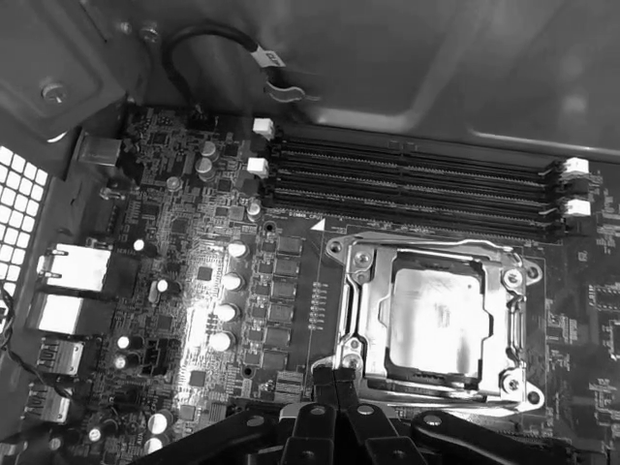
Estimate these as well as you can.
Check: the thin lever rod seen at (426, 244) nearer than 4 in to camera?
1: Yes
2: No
2: No
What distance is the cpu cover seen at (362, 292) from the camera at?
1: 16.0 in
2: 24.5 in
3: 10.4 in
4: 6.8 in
4: 6.8 in
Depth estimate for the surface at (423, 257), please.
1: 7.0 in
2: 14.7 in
1: 7.0 in
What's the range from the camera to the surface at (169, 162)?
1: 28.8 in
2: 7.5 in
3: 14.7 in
2: 7.5 in
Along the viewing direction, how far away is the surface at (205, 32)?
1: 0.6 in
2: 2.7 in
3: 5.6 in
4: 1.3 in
3: 5.6 in
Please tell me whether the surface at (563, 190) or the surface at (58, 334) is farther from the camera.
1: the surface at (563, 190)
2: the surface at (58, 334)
1: the surface at (563, 190)
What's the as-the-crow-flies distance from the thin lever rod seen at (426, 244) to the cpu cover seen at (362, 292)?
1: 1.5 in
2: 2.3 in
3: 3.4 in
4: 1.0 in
1: 1.5 in
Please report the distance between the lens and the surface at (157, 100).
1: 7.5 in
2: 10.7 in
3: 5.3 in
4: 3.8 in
1: 7.5 in
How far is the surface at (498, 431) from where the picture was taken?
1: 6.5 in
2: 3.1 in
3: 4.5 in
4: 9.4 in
1: 6.5 in
